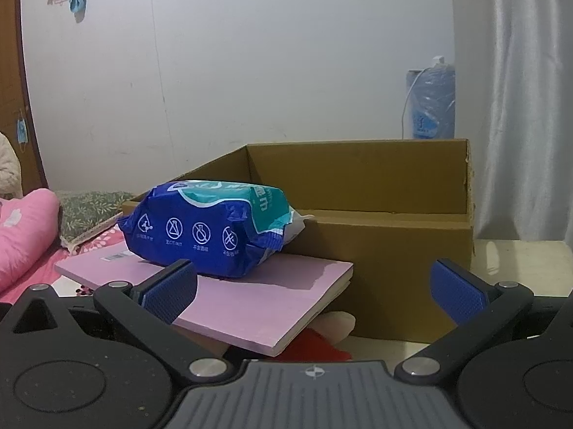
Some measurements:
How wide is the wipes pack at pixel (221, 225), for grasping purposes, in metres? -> 0.068 metres
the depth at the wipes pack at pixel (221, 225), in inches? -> 9.5 inches
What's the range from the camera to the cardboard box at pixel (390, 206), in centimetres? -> 52.1 centimetres
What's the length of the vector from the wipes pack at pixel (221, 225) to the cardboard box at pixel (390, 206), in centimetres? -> 32.9 centimetres
